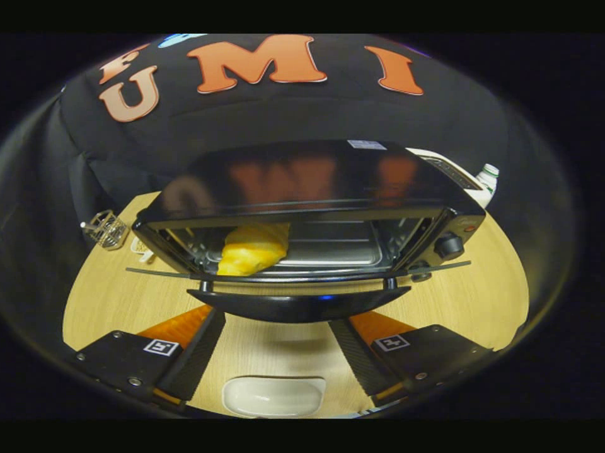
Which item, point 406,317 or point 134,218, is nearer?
point 406,317

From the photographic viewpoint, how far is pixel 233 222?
172mm

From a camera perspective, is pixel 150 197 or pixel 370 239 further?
pixel 150 197

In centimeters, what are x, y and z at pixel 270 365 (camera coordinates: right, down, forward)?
(-3.7, 22.4, 22.5)

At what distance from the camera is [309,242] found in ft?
1.034

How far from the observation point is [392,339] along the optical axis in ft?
0.269

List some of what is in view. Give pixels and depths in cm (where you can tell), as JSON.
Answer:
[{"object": "bottle", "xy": [488, 173]}, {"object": "metal tray", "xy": [337, 251], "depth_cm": 29.9}, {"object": "white dish", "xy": [274, 396]}, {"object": "black toaster oven", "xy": [305, 179]}, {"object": "white appliance", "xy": [454, 168]}, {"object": "table", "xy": [463, 302]}]

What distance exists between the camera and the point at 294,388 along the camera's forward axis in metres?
0.190

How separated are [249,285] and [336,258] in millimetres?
144

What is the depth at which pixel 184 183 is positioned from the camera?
0.220 meters

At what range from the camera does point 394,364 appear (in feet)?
0.200

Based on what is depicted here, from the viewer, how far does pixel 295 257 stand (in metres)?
0.293

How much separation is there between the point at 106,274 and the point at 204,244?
1.206ft

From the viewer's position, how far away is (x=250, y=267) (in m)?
0.241

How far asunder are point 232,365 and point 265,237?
0.223 metres

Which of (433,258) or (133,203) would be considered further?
(133,203)

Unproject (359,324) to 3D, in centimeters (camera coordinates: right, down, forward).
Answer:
(3.7, 6.7, 10.9)

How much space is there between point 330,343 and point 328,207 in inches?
8.98
